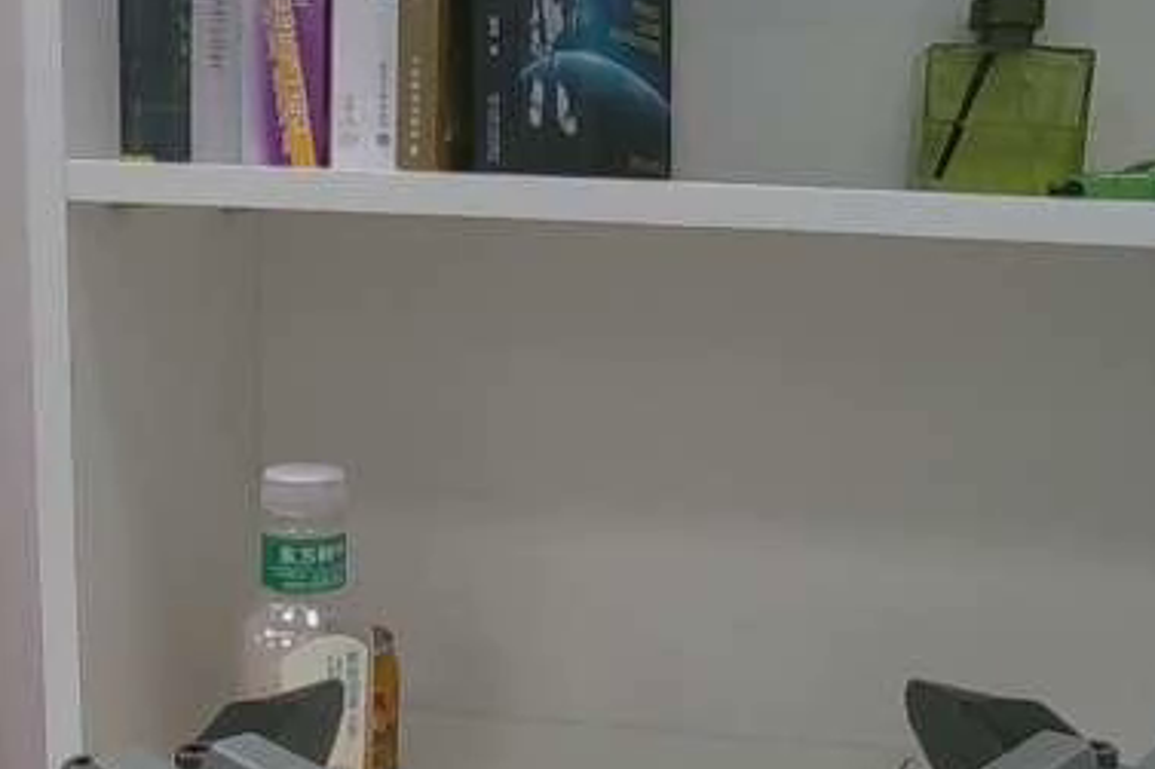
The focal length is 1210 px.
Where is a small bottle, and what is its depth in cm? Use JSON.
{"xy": [1000, 136], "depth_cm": 67.2}
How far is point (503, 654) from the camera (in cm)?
79.4
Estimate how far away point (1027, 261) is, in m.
0.717
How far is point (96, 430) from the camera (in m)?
0.570
